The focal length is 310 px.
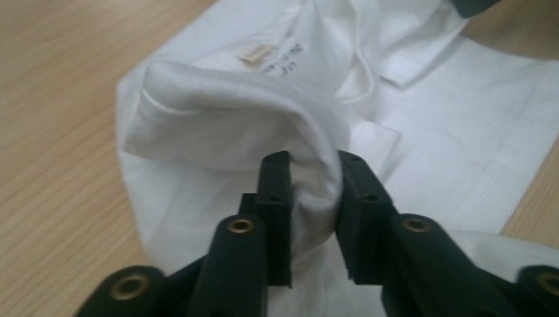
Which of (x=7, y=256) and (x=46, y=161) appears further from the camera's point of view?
(x=46, y=161)

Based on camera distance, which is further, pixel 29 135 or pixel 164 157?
pixel 29 135

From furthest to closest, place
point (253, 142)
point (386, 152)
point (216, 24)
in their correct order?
point (216, 24)
point (386, 152)
point (253, 142)

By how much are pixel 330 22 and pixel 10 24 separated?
257 mm

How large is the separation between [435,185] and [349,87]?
7.1 centimetres

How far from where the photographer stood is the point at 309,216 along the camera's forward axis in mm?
90

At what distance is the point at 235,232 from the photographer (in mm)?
69

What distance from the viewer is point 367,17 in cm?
18.0

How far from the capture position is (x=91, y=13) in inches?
9.79

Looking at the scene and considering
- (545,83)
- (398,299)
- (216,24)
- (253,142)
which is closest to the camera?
(398,299)

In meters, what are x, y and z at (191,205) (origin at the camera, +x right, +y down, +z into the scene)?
(-0.043, 0.023, 0.149)

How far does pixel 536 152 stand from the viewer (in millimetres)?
160

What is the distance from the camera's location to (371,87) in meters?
0.173

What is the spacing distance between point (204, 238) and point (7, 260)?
10.1 cm

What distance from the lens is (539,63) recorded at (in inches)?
7.47

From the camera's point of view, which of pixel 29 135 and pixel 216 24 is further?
pixel 216 24

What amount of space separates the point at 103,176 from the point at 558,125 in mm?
251

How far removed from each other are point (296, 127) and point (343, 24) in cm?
11.5

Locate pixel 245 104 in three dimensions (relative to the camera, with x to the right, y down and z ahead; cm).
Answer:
(-1.0, -1.6, 9.4)

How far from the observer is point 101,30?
0.236m

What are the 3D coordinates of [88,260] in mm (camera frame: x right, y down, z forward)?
(-91, 49, 147)

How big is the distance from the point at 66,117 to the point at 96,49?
0.063 meters

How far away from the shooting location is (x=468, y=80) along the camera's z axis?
0.187 meters
